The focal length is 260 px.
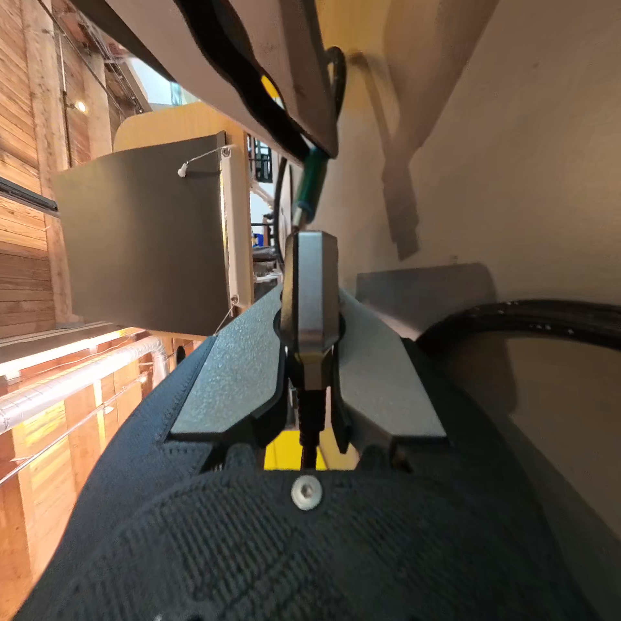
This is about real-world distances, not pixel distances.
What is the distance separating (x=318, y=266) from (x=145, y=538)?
0.229ft

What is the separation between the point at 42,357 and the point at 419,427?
110.43 inches

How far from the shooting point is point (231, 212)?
13.45 inches

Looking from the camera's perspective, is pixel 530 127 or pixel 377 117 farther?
pixel 377 117

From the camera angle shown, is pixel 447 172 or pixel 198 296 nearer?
pixel 447 172

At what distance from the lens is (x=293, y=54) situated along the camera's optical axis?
8.7cm

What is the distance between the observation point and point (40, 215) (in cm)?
332.7

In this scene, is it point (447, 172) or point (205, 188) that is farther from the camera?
point (205, 188)

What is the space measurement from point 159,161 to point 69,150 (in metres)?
5.321

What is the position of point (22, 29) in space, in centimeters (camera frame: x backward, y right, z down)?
(-320.1, -353.9, -345.5)

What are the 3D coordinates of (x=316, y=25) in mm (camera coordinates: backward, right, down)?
(-88, 2, -96)

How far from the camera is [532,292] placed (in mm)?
62

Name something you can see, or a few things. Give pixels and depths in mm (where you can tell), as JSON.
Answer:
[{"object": "thick black cable", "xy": [537, 316]}, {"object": "wooden board", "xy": [144, 235], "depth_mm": 425}, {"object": "grey metal HDMI switch", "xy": [312, 285], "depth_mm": 79}]

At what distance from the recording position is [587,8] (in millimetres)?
50

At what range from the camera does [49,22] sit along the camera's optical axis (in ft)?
10.695

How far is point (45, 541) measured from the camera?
308.6 cm

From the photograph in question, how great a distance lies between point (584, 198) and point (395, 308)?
0.250 ft

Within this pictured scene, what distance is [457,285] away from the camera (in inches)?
3.34
